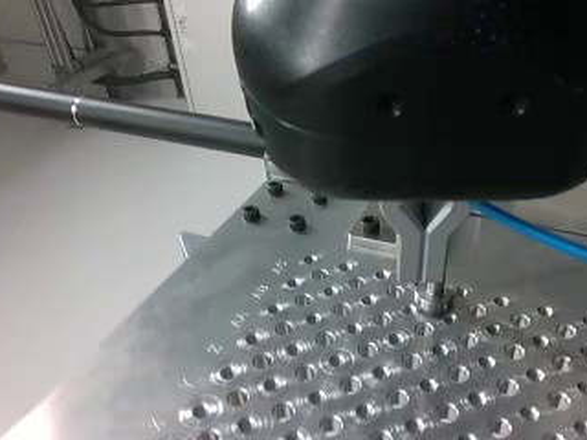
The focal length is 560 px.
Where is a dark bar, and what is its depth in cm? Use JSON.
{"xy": [120, 120], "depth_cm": 51.2}
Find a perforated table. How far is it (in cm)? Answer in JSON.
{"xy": [349, 367], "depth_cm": 23.3}
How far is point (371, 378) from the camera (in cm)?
22.8
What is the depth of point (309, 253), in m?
0.297
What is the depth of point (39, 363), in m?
1.148
